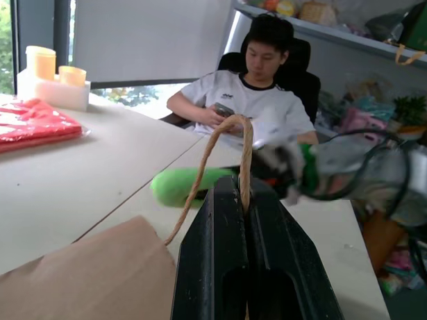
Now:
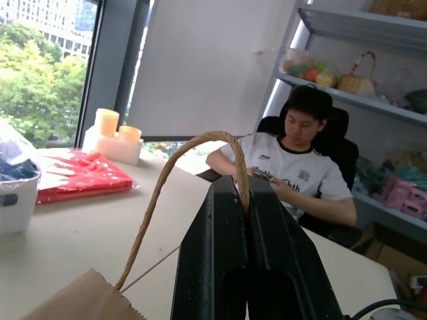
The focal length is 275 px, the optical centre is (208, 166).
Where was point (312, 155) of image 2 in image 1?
[275, 91]
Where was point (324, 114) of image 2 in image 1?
[286, 45]
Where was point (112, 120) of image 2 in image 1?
[48, 59]
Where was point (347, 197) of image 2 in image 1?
[310, 130]
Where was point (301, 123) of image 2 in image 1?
[263, 56]
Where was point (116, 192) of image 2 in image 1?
[64, 140]
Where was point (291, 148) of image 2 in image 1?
[253, 85]
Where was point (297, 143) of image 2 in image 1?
[259, 78]
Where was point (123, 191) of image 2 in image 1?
[72, 138]
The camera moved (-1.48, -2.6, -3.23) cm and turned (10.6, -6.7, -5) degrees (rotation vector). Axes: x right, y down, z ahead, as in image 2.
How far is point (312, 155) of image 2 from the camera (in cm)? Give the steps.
Match in image 1: (275, 91)
Lens distortion: small
With the camera's turn undone = (275, 91) rotated by (-10.6, 6.7, 5) degrees = (312, 149)
Shift in y = 149 - 155 = -6 px, too small to triangulate
Estimated depth ~ 113.4 cm
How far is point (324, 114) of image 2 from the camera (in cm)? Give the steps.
Match in image 1: (286, 45)
Lens distortion: small
With the camera's turn undone = (286, 45) rotated by (-10.6, 6.7, 5) degrees = (324, 106)
Shift in y = 106 - 114 = -8 px, too small to triangulate
Estimated depth ~ 105.0 cm
